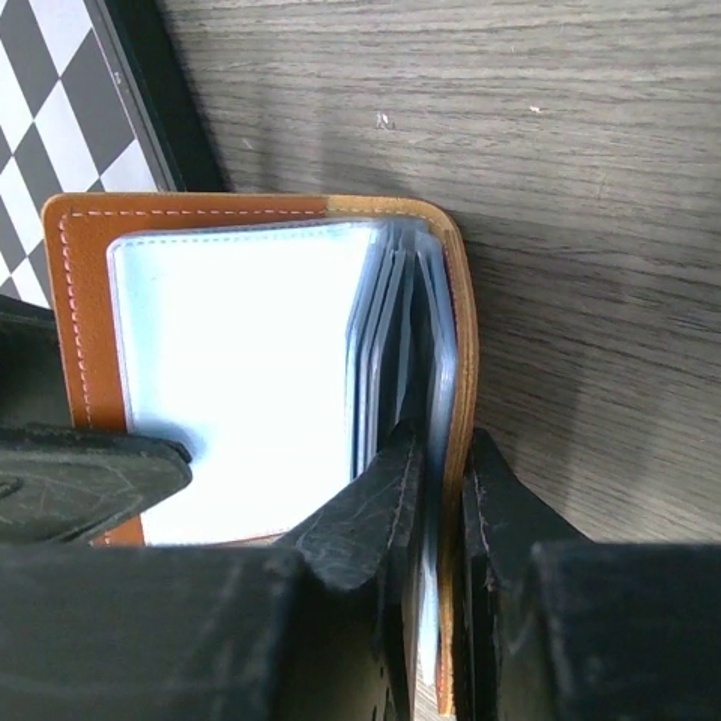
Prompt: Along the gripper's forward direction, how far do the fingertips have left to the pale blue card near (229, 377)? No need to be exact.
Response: Roughly 11mm

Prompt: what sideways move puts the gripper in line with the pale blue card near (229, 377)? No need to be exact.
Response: 50mm left

